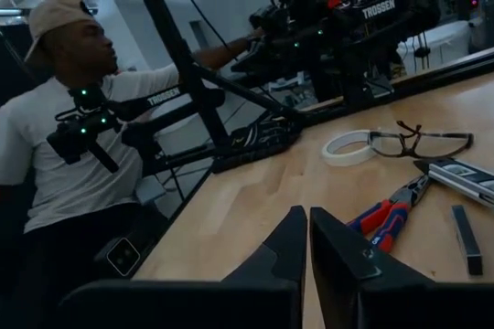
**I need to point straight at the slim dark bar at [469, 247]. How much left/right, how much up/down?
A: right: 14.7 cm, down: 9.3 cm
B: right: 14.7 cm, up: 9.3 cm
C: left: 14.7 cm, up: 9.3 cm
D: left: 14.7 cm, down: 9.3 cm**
A

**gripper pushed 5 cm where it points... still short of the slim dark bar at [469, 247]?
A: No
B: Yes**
B

